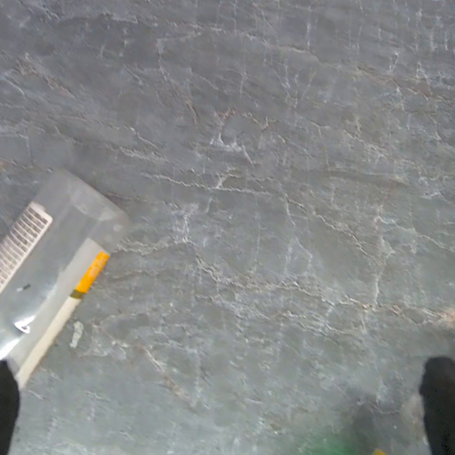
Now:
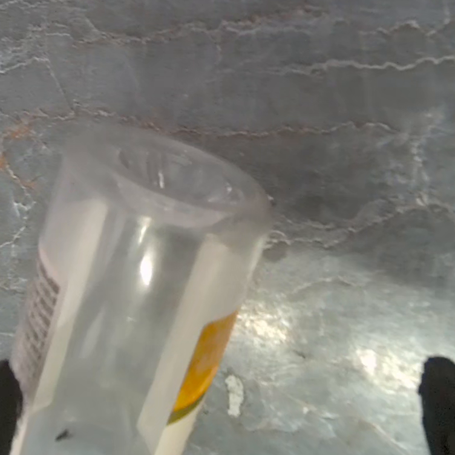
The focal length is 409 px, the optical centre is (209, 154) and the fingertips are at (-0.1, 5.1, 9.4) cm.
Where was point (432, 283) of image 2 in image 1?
[183, 277]
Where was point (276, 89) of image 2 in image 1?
[136, 180]
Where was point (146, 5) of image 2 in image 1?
[87, 130]
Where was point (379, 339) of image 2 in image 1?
[157, 303]
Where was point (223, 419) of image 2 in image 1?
[65, 349]
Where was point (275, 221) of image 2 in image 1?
[122, 239]
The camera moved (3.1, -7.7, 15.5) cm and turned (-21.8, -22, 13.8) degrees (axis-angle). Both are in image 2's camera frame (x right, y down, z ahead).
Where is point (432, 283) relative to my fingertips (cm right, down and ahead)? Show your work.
In image 1: (183, 277)
Lens distortion: small
Without the rotation = (183, 277) rotated by (21.8, 22, -13.8) degrees = (355, 103)
Shift in y = 103 - 283 = -180 px
Pixels from centre = 103 - 154 = -51 px
Depth = (focal length * move down - pixels from centre * move ahead) / shift = (409 * (-7.7) - (-51) * 15.5) / (-180) = (-3149.3 - (-790.5)) / (-180) = -2358.8 / (-180) = 13.1 cm
Right of the camera: about 7.1 cm
Down from the camera: about 3.9 cm
Offset = (right, down, depth) - fingertips = (7.1, 3.9, 13.1) - (-0.1, 5.1, 9.4) = (7.2, -1.2, 3.7) cm
If I closed now, would that point be between the fingertips? no
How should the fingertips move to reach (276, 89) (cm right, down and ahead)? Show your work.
In image 1: (136, 180)
Lens distortion: small, but non-square pixels can throw off triangulation
Depth: about 12.9 cm
Right of the camera: about 2.1 cm
Down from the camera: about -1.9 cm
Offset = (right, down, depth) - fingertips = (2.1, -1.9, 12.9) - (-0.1, 5.1, 9.4) = (2.2, -7.0, 3.5) cm
If I closed now, would that point be between the fingertips? no
